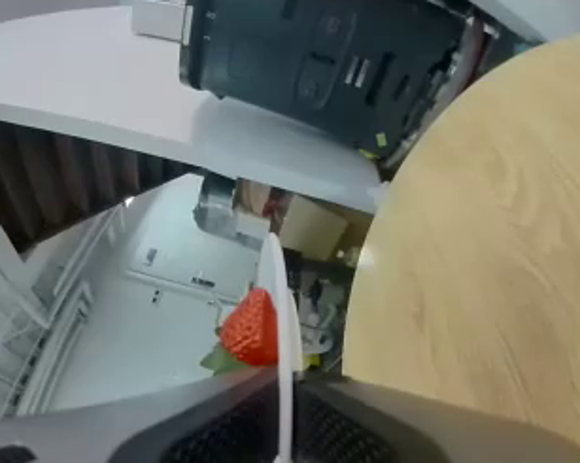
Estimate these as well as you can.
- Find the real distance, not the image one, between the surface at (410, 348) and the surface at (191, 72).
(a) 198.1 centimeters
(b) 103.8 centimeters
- b
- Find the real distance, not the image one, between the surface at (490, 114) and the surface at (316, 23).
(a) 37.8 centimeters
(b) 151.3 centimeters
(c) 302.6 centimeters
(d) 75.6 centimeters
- d
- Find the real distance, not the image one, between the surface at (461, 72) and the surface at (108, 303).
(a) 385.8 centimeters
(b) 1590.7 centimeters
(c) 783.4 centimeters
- a
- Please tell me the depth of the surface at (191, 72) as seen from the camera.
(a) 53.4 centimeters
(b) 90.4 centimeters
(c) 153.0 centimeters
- b
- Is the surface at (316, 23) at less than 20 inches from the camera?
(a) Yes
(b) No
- b
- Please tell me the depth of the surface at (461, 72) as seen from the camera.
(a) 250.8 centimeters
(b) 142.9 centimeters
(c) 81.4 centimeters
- c
